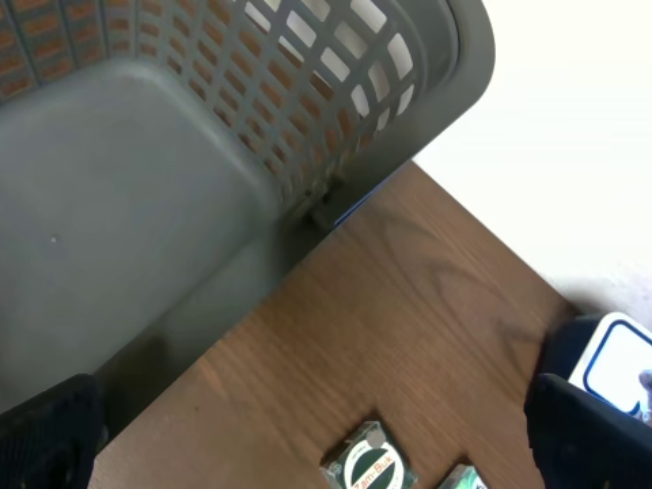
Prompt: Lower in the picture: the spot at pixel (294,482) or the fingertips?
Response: The spot at pixel (294,482).

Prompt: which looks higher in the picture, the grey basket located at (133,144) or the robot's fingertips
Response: The grey basket located at (133,144).

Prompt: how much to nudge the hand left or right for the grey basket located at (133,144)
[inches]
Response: 6.2 inches to the left.

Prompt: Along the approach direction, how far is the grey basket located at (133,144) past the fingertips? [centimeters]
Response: 32.0 centimeters.

